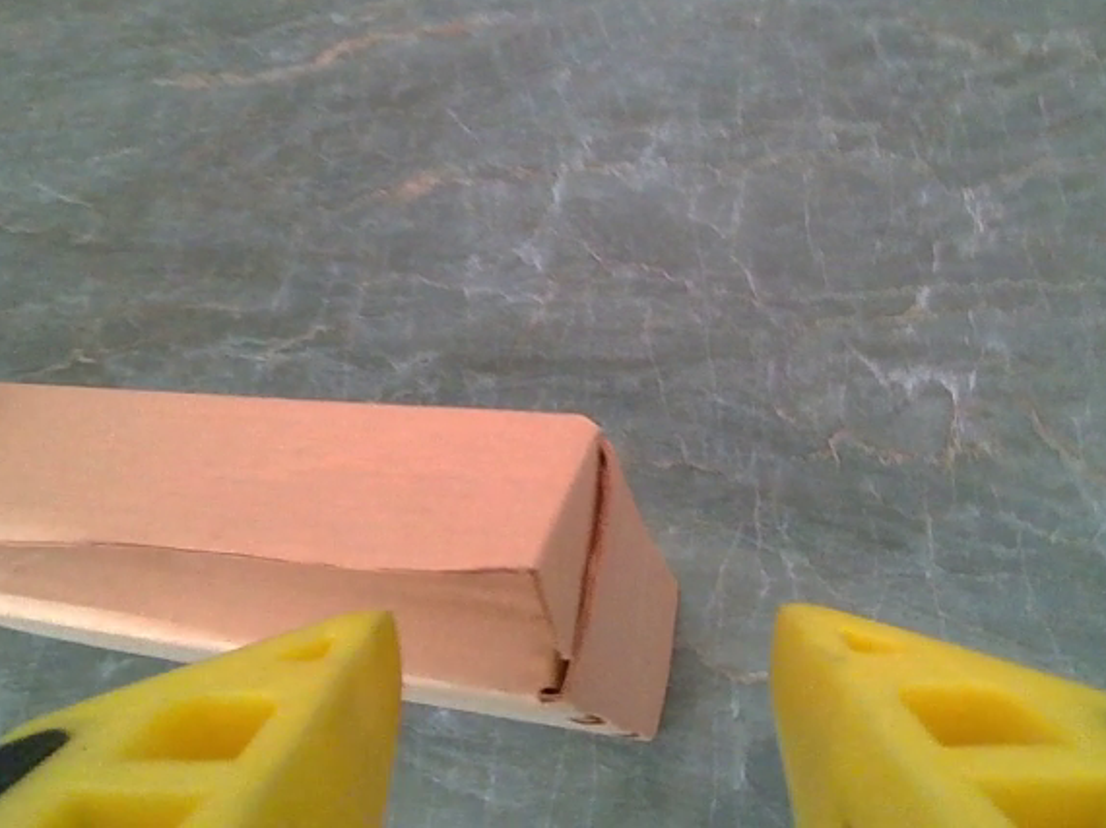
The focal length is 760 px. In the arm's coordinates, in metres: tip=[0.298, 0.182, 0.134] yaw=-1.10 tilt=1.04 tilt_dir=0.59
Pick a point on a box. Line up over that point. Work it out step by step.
Box: at (282, 479)
Spot straight below the gripper: (678, 743)
Offset right in the picture ≈ -0.052 m
Offset up in the picture ≈ 0.030 m
Picture right, in the arm's axes = (cos(yaw), sin(yaw)) = (cos(-1.10), sin(-1.10)) = (0.454, -0.891)
Picture up, in the arm's axes = (-sin(yaw), cos(yaw)) = (0.891, 0.454)
Move = offset right · picture right + offset up · picture up = -0.052 · (0.454, -0.891) + 0.030 · (0.891, 0.454) = (0.003, 0.060) m
Goal = tip + move = (0.298, 0.182) + (0.003, 0.060) = (0.301, 0.242) m
Length of the move = √(0.003² + 0.060²) = 0.060 m
Lined up before the move (within 0.02 m)? 0.060 ≥ 0.02, so no
